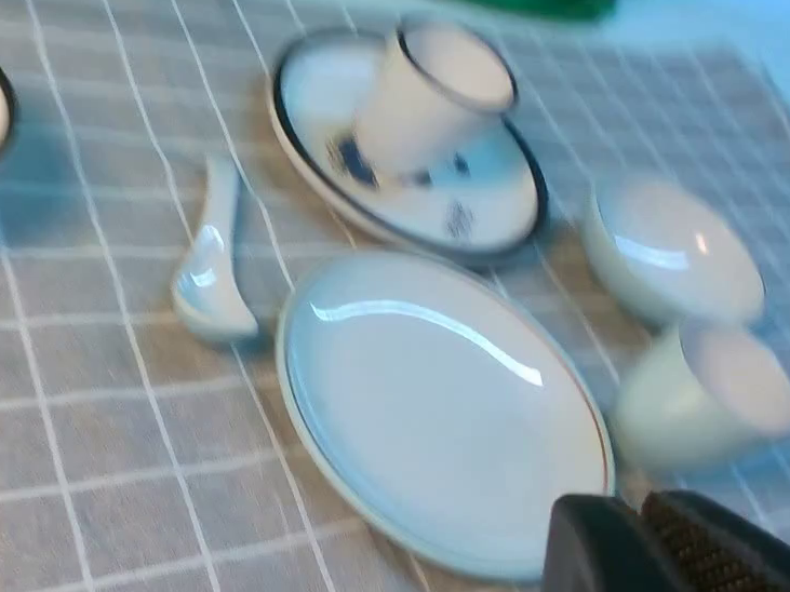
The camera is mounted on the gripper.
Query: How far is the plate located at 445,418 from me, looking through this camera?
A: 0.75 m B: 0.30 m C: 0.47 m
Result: C
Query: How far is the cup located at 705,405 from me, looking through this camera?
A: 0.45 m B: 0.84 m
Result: A
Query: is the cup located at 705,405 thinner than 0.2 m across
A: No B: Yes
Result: B
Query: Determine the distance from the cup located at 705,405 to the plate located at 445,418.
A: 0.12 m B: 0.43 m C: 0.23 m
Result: A
